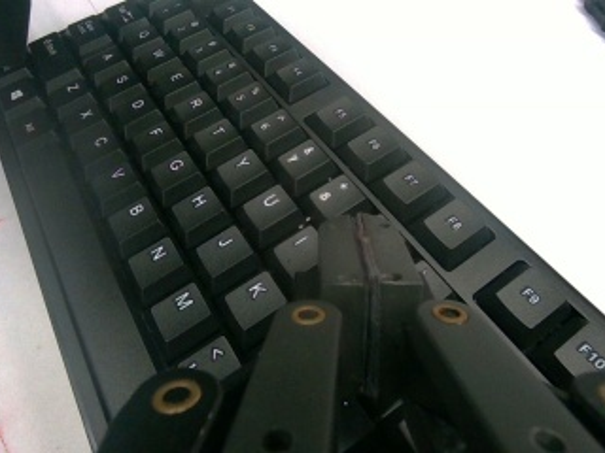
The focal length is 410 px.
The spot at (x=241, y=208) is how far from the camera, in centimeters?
13.1 centimeters
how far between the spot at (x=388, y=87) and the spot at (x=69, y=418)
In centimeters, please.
17.1 centimeters
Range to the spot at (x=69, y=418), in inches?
4.9 inches
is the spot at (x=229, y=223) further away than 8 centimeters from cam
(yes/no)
yes
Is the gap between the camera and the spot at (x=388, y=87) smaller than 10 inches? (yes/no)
yes
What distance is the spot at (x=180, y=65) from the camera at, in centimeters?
17.1 centimeters
